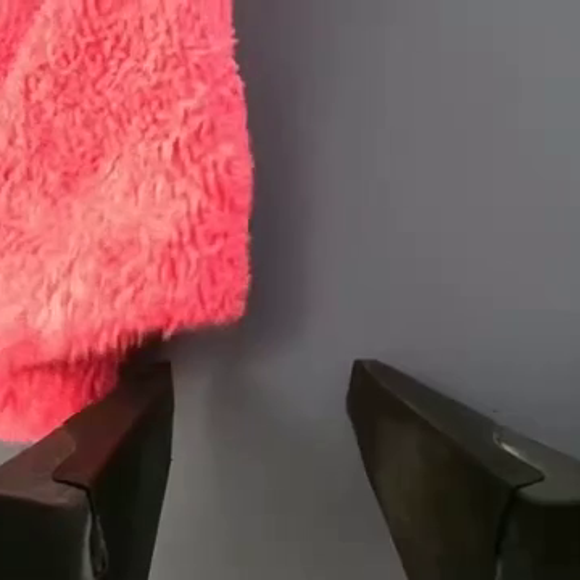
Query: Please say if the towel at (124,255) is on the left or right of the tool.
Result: left
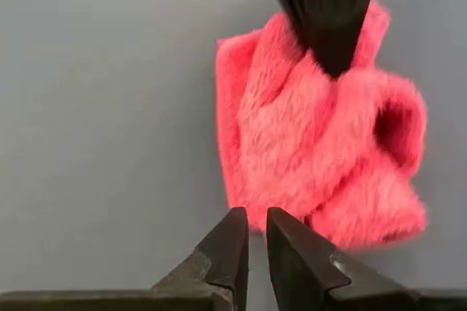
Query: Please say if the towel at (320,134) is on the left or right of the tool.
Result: right
